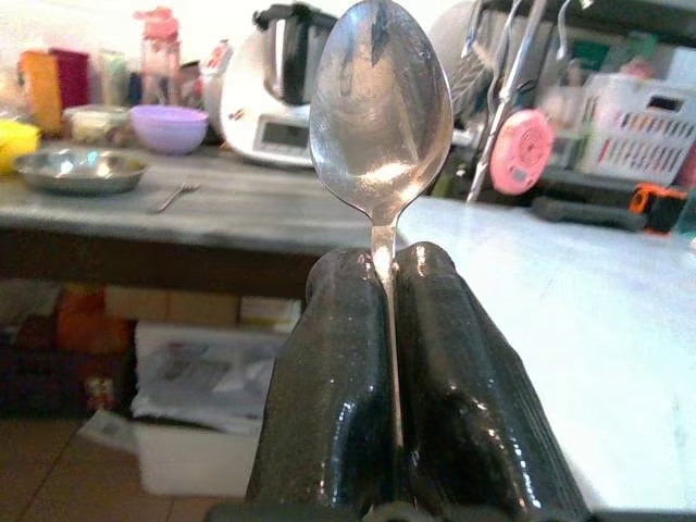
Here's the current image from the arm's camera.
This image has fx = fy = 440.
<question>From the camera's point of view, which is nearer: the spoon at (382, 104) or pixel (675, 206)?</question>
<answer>The spoon at (382, 104).</answer>
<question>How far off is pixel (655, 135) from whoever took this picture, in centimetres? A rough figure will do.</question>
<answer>85 cm.</answer>
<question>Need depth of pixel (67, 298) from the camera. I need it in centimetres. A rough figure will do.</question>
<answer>105 cm.</answer>
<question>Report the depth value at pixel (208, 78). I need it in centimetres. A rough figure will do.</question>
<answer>100 cm.</answer>
